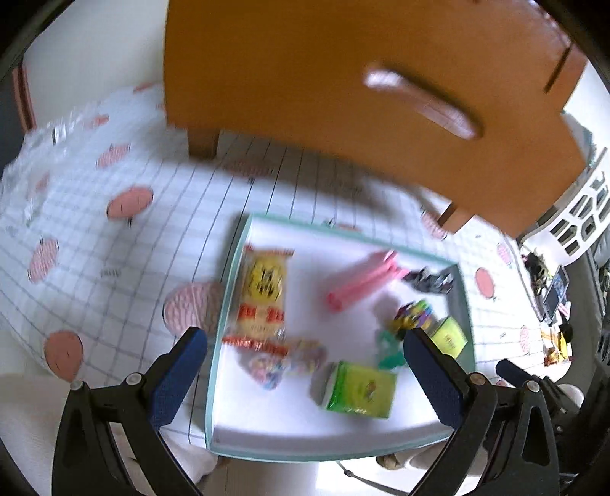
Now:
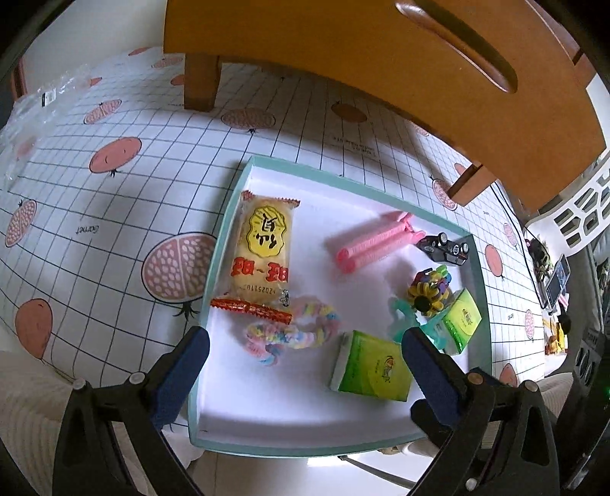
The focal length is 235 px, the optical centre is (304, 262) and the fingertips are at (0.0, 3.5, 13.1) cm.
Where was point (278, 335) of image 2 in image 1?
[276, 365]
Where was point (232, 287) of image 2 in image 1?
[239, 328]
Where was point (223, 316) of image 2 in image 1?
[232, 350]
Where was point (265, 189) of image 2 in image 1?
[264, 242]
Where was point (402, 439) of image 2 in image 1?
[388, 450]
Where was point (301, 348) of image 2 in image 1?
[296, 375]
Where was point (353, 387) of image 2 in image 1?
[340, 406]
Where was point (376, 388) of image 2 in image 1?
[360, 407]
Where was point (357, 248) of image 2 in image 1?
[345, 288]
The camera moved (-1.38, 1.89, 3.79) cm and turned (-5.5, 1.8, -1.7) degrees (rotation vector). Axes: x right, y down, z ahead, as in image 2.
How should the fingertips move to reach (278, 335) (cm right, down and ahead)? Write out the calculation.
Match in image 1: (276, 365)
Lens distortion: too large to triangulate
Depth ≈ 14.4 cm
Right of the camera = (x - centre x) × depth / focal length = (278 - 304) × 14.4 / 235 = -1.6 cm
Down from the camera = (y - centre y) × depth / focal length = (335 - 262) × 14.4 / 235 = 4.5 cm
Offset = (right, down, depth) - fingertips = (-1.6, 4.5, 14.4) - (0.0, 3.5, 13.1) = (-1.6, 1.0, 1.3) cm
Between the fingers? maybe
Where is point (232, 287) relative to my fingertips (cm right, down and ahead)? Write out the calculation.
Match in image 1: (239, 328)
Lens distortion: too large to triangulate
Depth ≈ 15.3 cm
Right of the camera = (x - centre x) × depth / focal length = (232 - 304) × 15.3 / 235 = -4.7 cm
Down from the camera = (y - centre y) × depth / focal length = (287 - 262) × 15.3 / 235 = 1.6 cm
Offset = (right, down, depth) - fingertips = (-4.7, 1.6, 15.3) - (0.0, 3.5, 13.1) = (-4.7, -1.9, 2.2) cm
Between the fingers? no
